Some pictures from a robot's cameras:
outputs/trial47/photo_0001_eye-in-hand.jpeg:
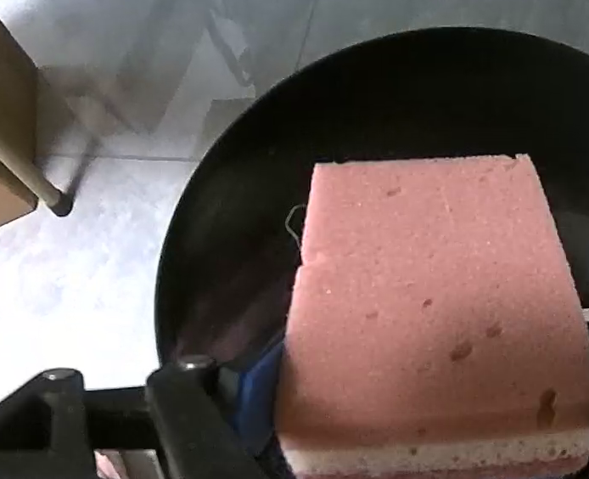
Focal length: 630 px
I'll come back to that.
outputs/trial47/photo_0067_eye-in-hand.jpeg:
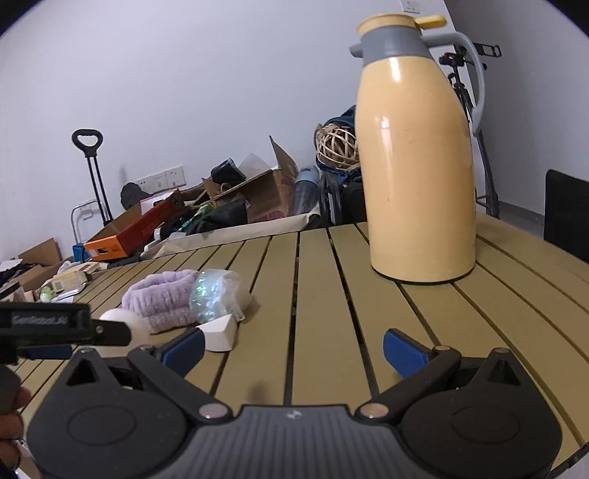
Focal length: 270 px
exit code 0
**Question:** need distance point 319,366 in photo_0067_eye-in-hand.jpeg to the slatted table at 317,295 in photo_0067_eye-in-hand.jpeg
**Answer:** About 11.8 centimeters apart.

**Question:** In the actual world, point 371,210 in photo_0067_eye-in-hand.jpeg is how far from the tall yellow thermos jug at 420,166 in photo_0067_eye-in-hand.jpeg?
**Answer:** Around 8.4 centimeters.

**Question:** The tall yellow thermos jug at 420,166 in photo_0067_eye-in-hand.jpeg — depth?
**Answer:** It's roughly 23.8 centimeters from the lens.

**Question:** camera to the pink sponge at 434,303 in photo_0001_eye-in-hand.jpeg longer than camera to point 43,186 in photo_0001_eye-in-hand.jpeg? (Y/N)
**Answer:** N

